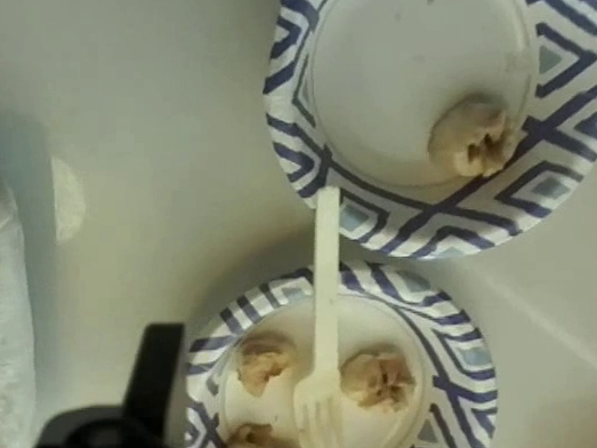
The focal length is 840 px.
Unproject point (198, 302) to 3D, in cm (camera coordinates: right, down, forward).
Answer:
(-4.5, 3.5, 37.3)

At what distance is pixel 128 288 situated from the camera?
0.365 meters

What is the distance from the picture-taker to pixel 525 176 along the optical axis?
36.9cm

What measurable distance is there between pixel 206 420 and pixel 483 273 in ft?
0.481

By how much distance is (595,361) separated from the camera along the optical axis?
0.427 m

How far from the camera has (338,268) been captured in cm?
35.0

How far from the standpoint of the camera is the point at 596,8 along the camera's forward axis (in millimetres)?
347

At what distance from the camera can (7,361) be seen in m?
0.275

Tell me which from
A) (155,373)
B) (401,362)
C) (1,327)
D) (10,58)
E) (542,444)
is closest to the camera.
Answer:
(155,373)

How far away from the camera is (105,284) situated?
36.2 cm

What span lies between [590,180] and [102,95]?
225 mm

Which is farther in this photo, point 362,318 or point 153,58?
point 362,318

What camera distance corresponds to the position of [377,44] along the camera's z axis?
14.24 inches

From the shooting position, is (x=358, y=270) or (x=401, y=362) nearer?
(x=358, y=270)

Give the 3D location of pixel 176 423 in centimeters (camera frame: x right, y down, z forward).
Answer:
(-2.0, 3.3, 13.6)

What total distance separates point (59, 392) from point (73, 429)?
0.896ft

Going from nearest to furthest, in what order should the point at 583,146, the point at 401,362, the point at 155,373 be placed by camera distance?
the point at 155,373 < the point at 583,146 < the point at 401,362

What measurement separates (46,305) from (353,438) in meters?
0.158

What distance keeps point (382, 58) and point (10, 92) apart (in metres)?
0.155

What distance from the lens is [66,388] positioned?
371 millimetres

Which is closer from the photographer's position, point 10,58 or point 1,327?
point 1,327

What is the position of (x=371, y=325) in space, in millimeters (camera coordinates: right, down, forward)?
(34, 47, 390)

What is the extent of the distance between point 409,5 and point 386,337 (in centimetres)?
14.9
